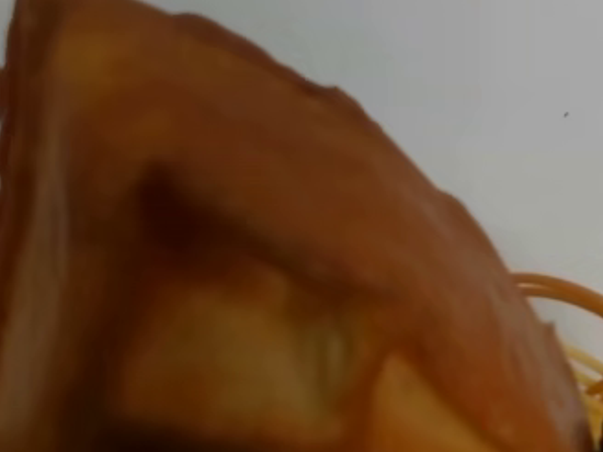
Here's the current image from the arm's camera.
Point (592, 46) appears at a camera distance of 26 cm.
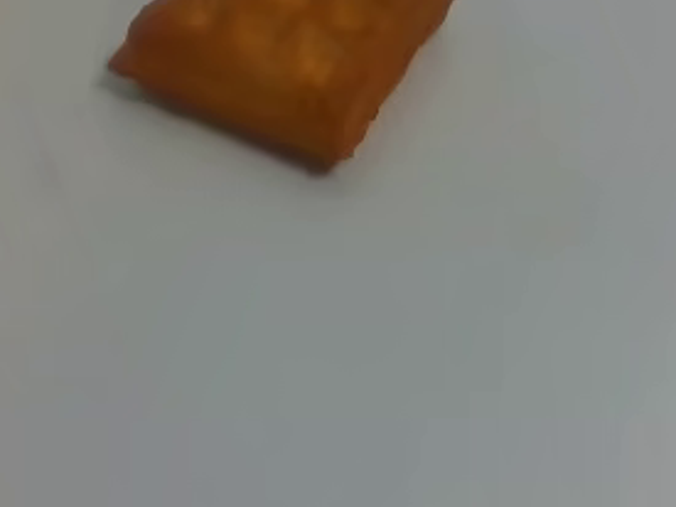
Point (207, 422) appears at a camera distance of 41 cm.
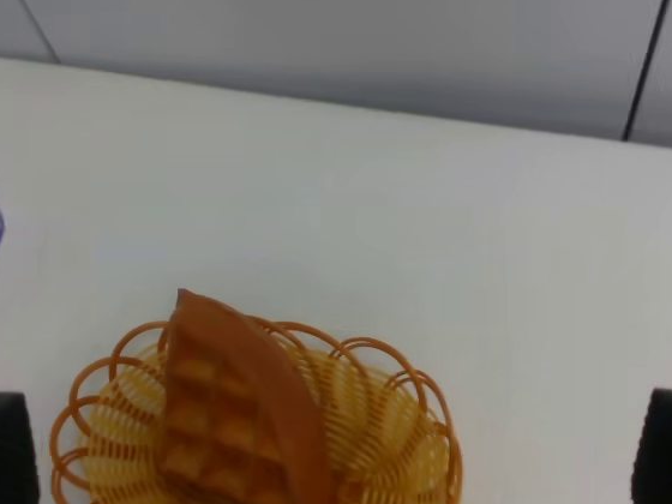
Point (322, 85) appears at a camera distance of 50 cm.
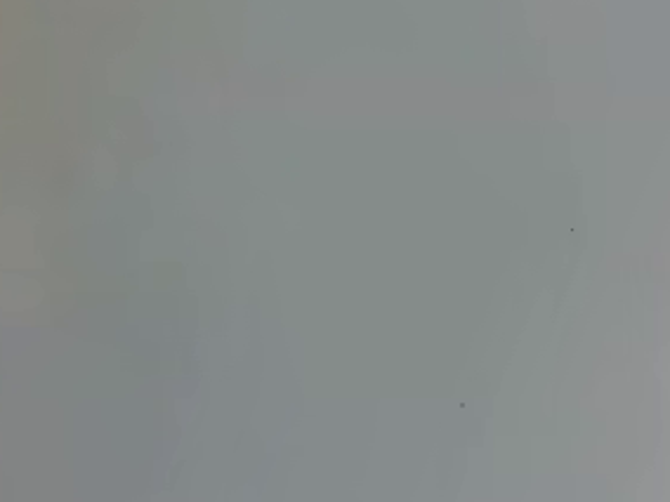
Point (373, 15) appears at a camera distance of 50 cm.
